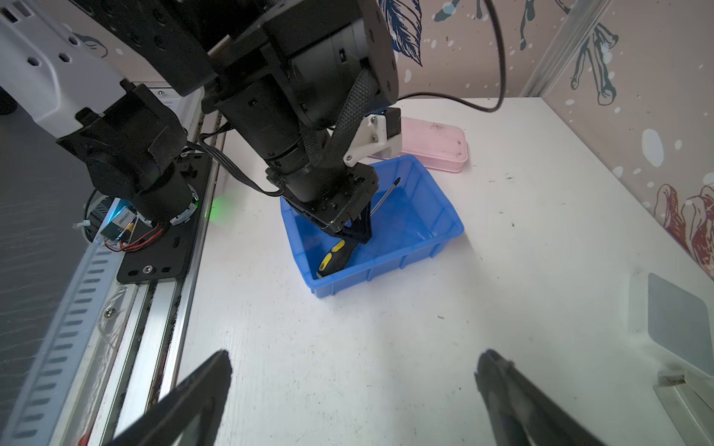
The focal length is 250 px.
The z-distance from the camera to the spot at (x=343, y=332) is 28 cm.
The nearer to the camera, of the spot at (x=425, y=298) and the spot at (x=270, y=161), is the spot at (x=270, y=161).
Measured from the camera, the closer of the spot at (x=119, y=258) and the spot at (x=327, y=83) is the spot at (x=327, y=83).
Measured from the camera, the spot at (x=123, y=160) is 23 cm away.
